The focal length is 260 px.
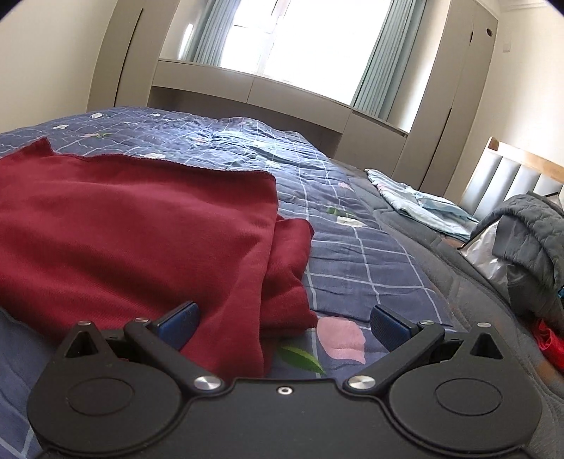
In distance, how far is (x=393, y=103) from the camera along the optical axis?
1.968 metres

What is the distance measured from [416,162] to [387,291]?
1902 millimetres

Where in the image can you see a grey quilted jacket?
(529, 240)

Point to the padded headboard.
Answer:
[510,176]

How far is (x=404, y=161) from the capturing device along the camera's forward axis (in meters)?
1.777

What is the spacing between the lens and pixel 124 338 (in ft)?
0.256

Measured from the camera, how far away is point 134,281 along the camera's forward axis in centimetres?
14.4

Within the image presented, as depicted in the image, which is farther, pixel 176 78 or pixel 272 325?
pixel 176 78

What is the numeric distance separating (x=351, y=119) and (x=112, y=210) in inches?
69.69

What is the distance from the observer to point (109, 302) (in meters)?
0.119

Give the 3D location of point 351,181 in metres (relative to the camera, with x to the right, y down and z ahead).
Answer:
(0.242, -0.227, 0.929)

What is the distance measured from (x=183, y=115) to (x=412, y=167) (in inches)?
64.23

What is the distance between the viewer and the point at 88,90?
50.96 inches

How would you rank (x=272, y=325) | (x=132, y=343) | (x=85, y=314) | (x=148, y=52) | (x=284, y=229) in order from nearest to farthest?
(x=132, y=343), (x=85, y=314), (x=272, y=325), (x=284, y=229), (x=148, y=52)

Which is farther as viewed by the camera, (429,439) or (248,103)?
(248,103)

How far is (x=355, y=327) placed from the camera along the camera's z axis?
0.189 m

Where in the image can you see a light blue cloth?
[423, 208]

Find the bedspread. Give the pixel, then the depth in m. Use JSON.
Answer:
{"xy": [370, 254], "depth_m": 0.303}

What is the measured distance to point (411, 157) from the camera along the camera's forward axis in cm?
176.2

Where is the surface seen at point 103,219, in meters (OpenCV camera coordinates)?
(-0.138, -0.018, 0.166)

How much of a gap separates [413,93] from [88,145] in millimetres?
2193
